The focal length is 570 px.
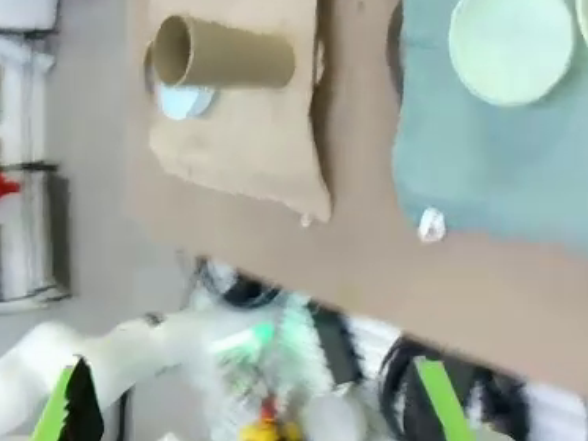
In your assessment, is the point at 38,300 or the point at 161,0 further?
the point at 38,300

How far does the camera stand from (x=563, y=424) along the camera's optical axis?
606 mm

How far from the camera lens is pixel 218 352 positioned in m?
0.986

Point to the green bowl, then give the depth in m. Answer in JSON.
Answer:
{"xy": [509, 33], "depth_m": 0.432}

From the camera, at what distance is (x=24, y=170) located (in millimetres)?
3859

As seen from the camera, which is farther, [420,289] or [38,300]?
[38,300]

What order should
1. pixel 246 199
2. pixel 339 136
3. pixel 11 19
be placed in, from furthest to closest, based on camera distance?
pixel 11 19 → pixel 246 199 → pixel 339 136

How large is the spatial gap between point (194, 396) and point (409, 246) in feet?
7.811

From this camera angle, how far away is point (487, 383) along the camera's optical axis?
665mm

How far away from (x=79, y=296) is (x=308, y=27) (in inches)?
140.59

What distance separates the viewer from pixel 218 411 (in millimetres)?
1166

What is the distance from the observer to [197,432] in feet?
9.012

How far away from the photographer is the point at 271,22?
715mm

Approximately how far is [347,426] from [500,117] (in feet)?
1.741

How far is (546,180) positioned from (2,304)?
13.809 feet

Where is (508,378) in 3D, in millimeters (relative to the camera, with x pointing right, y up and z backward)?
(266, -192, -654)

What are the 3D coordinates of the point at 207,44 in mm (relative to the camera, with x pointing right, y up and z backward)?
(-92, 192, -598)

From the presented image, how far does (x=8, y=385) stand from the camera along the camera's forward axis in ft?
2.545
